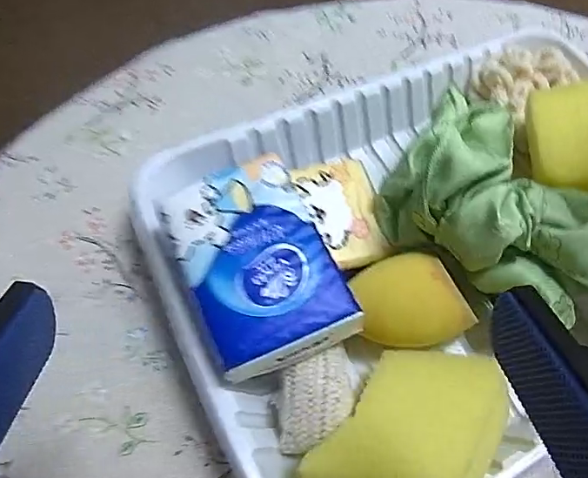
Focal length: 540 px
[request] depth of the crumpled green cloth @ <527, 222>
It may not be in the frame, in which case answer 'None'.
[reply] ~0.193 metres.
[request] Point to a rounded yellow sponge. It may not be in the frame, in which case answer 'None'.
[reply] <410, 300>
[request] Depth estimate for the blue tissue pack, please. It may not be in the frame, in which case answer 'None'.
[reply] ~0.189 metres.
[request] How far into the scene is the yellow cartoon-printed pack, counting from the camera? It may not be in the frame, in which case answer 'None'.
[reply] ~0.233 metres.
